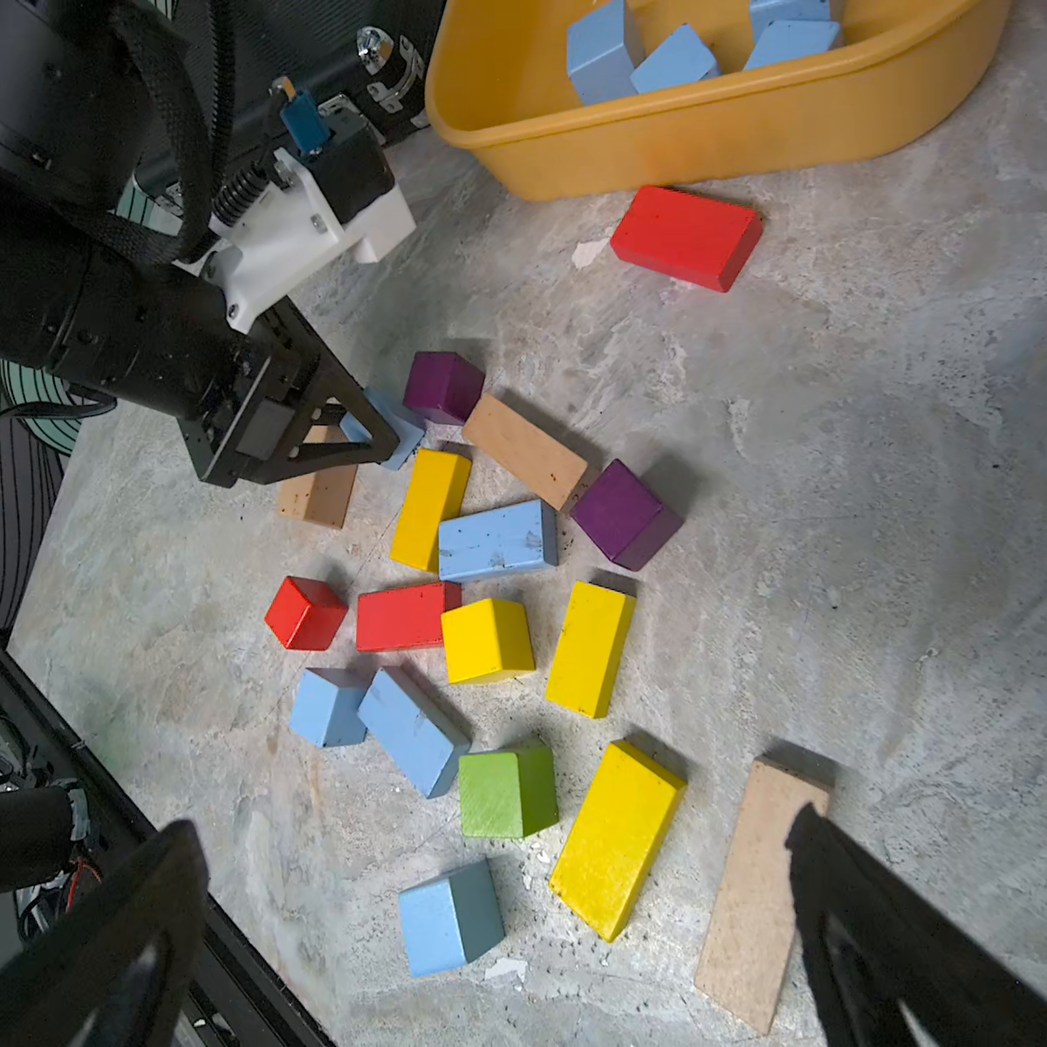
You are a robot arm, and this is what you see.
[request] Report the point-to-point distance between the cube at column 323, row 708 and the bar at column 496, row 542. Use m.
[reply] About 0.120m
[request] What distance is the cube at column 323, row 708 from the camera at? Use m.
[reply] About 0.300m
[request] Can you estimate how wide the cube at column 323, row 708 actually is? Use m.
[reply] About 0.034m
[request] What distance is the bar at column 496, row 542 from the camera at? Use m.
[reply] About 0.282m
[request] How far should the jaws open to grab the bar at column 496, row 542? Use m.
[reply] About 0.030m
